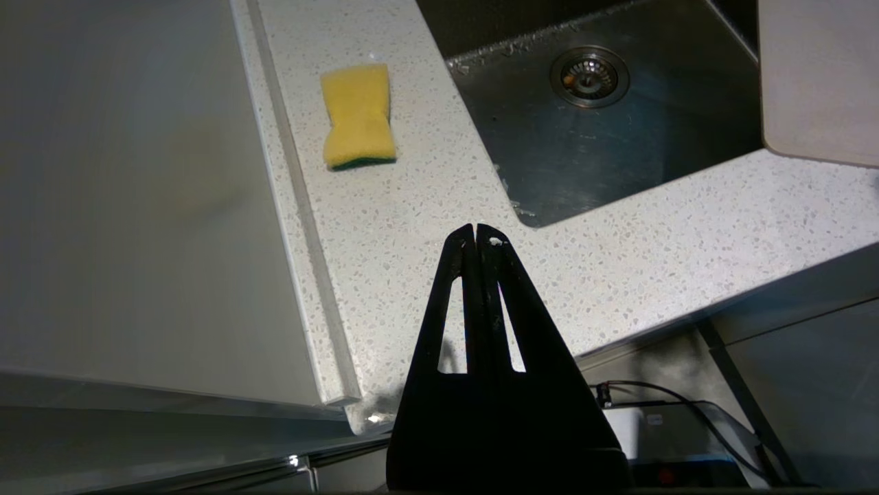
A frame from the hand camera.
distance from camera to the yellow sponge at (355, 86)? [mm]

379 millimetres

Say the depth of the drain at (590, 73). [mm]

688 millimetres

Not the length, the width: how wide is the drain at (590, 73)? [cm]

11.7 centimetres

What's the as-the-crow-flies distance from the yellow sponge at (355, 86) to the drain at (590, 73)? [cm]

45.4 centimetres

